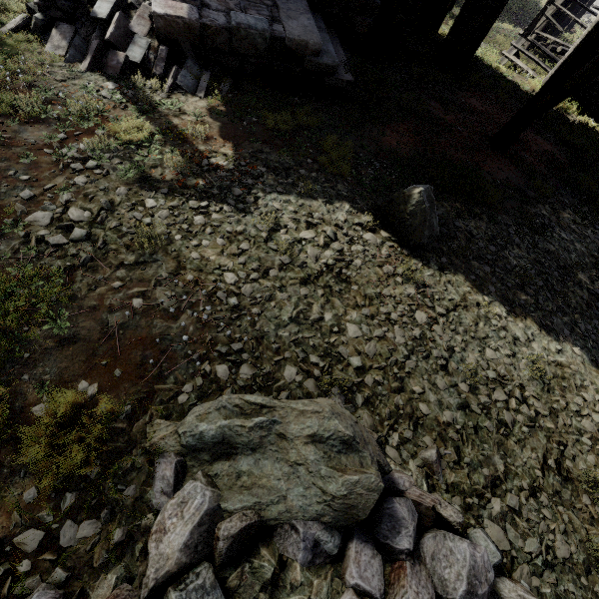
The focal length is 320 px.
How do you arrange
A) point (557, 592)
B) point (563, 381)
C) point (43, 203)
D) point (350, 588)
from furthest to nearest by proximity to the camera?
point (563, 381) > point (43, 203) > point (557, 592) > point (350, 588)

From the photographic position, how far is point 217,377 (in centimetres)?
361

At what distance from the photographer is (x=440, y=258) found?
5.83 meters

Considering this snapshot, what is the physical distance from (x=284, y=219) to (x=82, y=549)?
4.59 m

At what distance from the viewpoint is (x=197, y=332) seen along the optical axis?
3851 millimetres

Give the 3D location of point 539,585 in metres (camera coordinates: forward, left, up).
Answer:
(3.35, -2.54, -3.03)

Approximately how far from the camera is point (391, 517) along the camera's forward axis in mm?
2817

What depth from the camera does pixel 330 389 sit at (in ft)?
12.7

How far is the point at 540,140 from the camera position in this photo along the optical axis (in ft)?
33.5

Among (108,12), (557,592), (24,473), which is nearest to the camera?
(24,473)

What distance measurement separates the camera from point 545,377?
485cm

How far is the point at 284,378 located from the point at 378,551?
1.85m

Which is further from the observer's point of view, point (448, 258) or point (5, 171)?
point (448, 258)

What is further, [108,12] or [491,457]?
[108,12]

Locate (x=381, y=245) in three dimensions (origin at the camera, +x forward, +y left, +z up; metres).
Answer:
(5.59, -1.43, 0.95)

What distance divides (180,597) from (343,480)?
1383 mm

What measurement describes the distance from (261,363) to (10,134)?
206 inches

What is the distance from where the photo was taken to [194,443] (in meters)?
2.92

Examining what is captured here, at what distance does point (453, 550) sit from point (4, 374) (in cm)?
445

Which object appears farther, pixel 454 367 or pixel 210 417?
pixel 454 367

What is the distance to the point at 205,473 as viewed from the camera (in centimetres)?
286

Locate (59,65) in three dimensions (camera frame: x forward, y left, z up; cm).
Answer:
(611, 455, 443)

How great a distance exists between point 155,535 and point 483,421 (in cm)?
400
